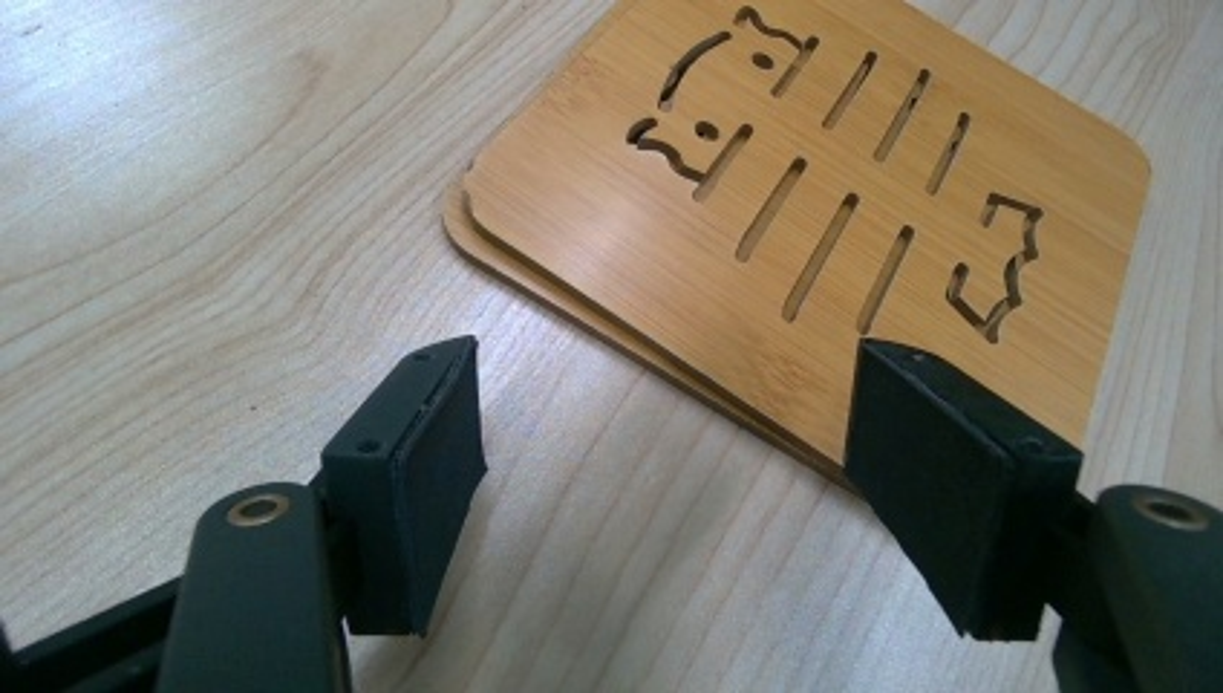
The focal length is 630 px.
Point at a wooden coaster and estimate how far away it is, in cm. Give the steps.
Position in the image: (788, 180)
Opposite edges: (579, 55), (1095, 378)
Span in the image = √((1095 - 579)² + (378 - 55)²) = 609 px
Real span ≈ 14.0 cm
Distance = focal length · real span / span in the image = 630 · 14.0 / 609 = 14.5 cm
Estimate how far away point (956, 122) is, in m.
0.16
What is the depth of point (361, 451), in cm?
6.6
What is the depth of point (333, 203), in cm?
13.1
